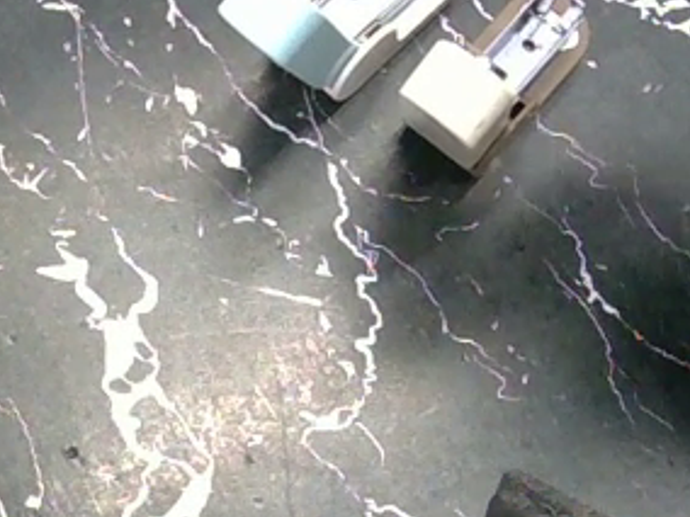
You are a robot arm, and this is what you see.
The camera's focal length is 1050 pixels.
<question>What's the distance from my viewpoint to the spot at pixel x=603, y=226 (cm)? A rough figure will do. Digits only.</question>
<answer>32</answer>
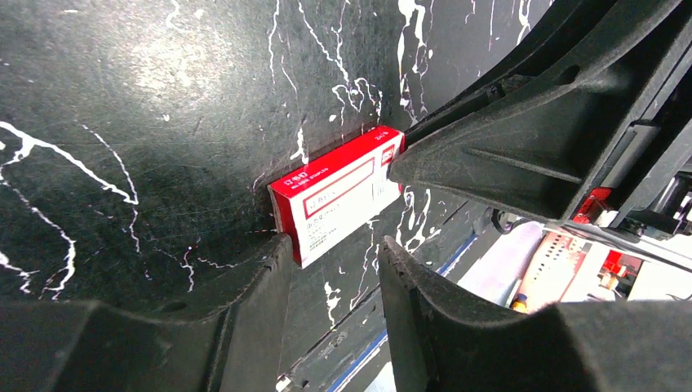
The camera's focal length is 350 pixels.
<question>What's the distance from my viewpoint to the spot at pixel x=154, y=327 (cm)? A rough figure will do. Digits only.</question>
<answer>4</answer>
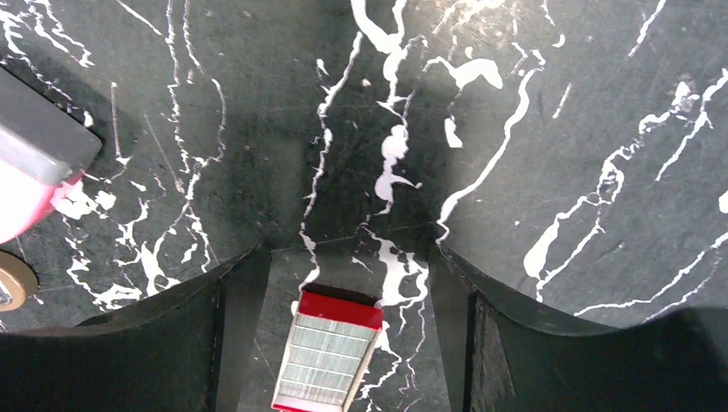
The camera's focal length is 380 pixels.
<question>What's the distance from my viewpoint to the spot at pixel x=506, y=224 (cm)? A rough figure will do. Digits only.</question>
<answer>14</answer>
